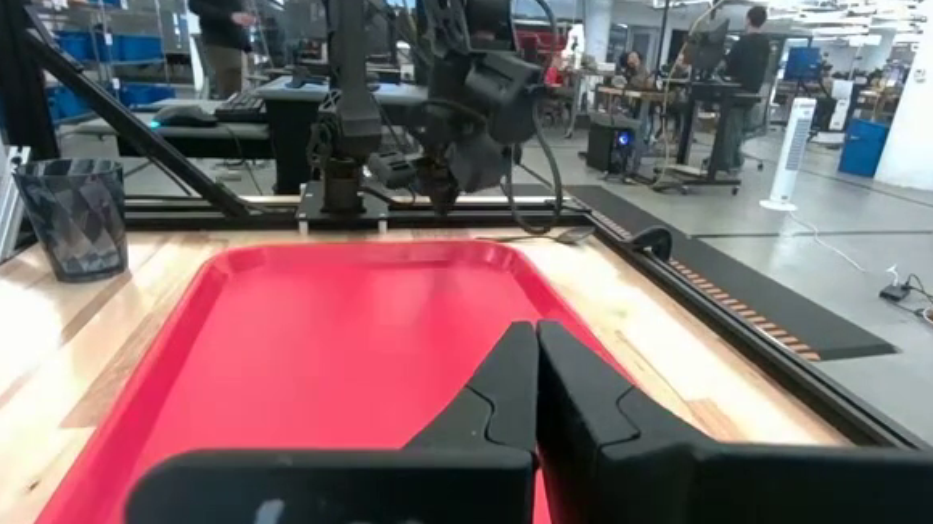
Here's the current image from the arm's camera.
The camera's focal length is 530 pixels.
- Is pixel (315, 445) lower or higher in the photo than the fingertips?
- In the photo, pixel (315, 445) appears lower than the fingertips.
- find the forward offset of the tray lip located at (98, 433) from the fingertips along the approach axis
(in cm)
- Roughly 14.0 cm.
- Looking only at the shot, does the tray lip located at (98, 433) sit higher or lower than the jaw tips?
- The tray lip located at (98, 433) is lower in the shot.
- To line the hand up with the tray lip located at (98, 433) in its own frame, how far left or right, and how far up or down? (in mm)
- The gripper should go 222 mm left and 138 mm down.
